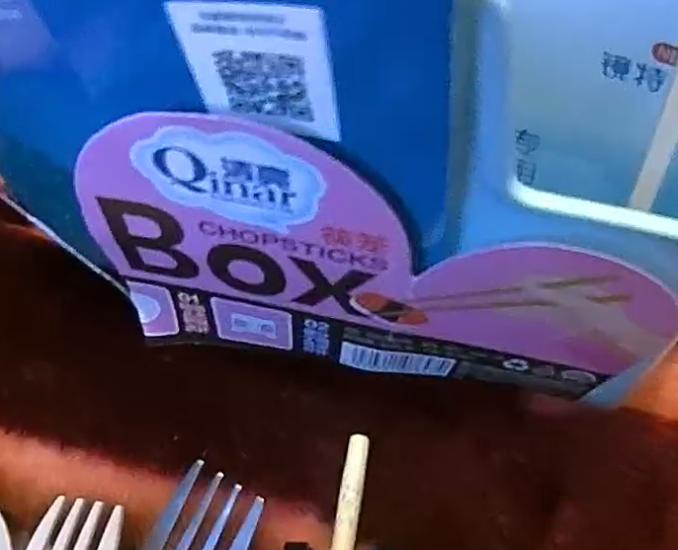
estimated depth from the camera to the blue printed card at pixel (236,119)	8.1 cm.
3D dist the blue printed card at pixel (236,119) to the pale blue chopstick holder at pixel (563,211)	4.7 cm.
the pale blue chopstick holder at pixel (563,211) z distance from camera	8.3 cm.
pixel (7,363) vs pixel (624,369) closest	Pixel (624,369).
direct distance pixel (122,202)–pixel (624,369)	10.5 cm.
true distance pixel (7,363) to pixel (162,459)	6.0 cm.
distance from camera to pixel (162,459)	13.1 cm.
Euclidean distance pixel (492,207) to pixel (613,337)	4.1 cm.
